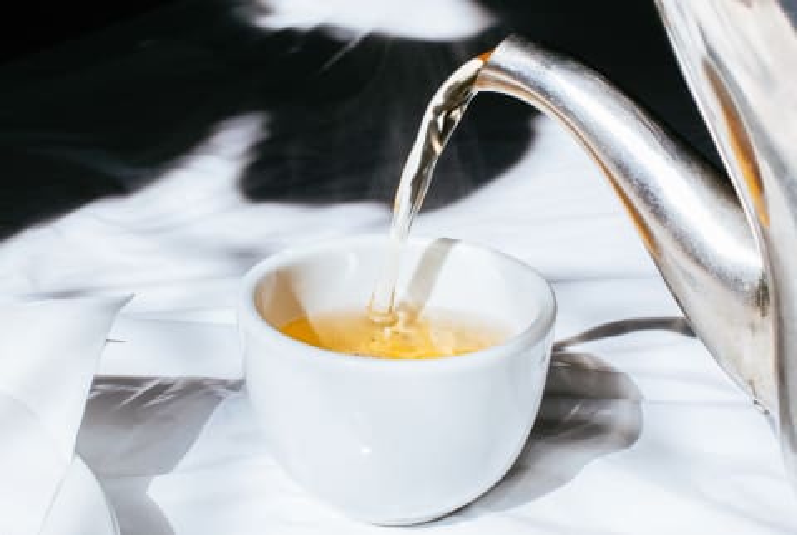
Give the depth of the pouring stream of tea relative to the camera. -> 53.8cm
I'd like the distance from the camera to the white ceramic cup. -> 47.9cm
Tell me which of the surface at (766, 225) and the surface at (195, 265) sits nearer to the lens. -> the surface at (766, 225)
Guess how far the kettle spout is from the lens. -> 47.9cm
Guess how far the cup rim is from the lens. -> 47.7cm
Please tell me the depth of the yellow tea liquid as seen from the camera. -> 54.8cm
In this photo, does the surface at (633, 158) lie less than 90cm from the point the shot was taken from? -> yes
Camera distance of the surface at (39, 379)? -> 52.2cm
